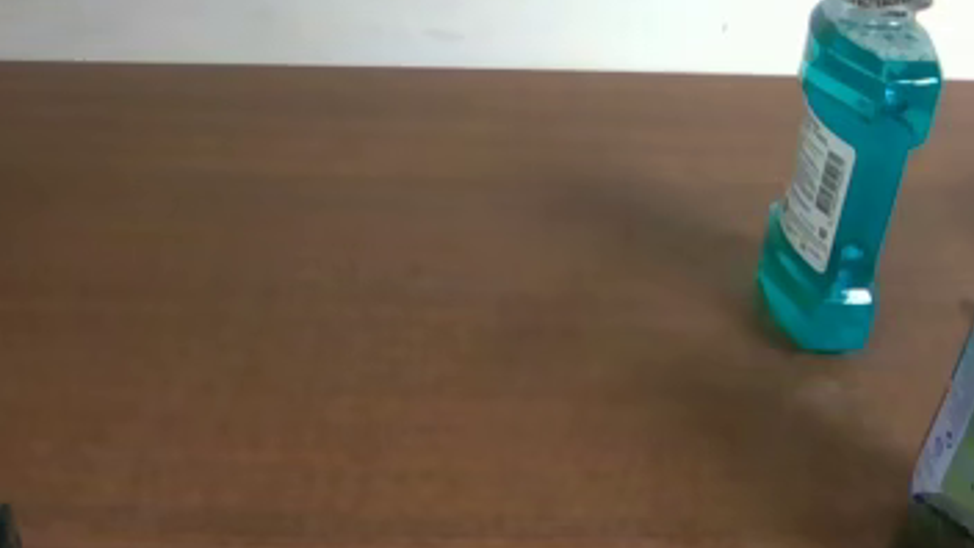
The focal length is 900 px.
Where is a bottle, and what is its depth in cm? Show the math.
Location: (873, 78)
Opposite edges: (810, 113), (926, 137)
Apparent span = √((926 - 810)² + (137 - 113)²) = 118 px
Physical span ≈ 4.1 cm
Distance = focal length × physical span / apparent span = 900 × 4.1 / 118 = 31.3 cm
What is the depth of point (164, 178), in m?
0.50
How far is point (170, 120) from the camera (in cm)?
56.8
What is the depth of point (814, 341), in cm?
37.3
